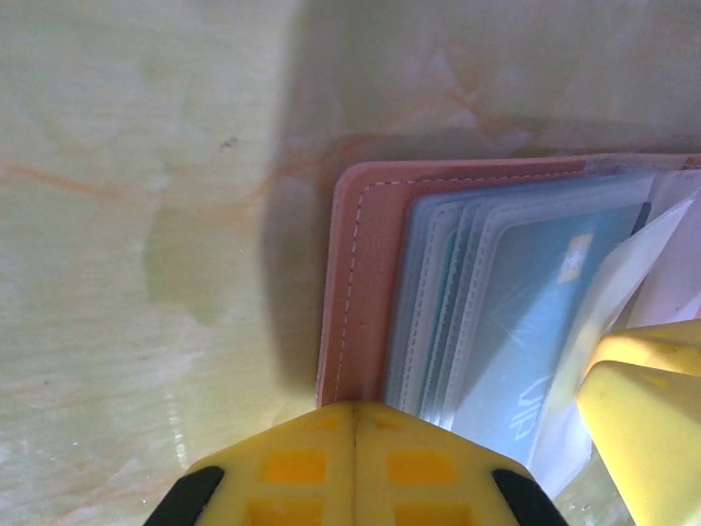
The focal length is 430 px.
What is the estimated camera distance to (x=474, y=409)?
0.340ft

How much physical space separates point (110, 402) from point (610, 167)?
11.6 cm

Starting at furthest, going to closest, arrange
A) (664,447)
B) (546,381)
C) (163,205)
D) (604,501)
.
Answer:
(604,501), (546,381), (664,447), (163,205)

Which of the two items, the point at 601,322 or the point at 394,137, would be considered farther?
the point at 601,322

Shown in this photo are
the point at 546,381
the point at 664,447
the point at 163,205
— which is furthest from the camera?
the point at 546,381

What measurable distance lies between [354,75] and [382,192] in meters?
0.019

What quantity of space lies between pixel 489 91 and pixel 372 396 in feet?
0.210

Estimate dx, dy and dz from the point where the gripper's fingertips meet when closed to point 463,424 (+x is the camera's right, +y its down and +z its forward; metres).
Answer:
(0.026, 0.010, 0.009)

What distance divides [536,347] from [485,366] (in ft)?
0.059

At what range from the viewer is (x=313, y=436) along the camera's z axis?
7.4 cm

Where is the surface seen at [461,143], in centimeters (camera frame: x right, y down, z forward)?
(2.1, -2.2, 8.0)

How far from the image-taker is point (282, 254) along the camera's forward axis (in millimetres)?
71

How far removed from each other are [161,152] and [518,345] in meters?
0.087

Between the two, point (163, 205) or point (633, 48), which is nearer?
point (163, 205)

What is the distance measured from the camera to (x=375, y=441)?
73mm

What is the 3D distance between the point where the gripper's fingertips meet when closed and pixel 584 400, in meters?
0.063

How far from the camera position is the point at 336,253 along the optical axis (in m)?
0.073

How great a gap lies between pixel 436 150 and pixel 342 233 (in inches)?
0.94

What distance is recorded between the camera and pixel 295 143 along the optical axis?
0.065 meters

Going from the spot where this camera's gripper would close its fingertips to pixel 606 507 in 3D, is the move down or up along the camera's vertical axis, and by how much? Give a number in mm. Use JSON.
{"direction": "down", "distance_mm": 111}

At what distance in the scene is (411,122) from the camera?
73 mm

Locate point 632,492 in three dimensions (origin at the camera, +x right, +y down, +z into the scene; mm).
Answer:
(63, 51, 95)

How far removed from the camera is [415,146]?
0.075 meters

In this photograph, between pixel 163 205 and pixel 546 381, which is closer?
pixel 163 205

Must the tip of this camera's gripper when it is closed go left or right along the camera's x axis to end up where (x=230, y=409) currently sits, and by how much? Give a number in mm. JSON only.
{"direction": "left", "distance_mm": 24}

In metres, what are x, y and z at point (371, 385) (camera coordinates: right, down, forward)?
(0.004, 0.025, 0.089)

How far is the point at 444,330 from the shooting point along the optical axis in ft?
0.285
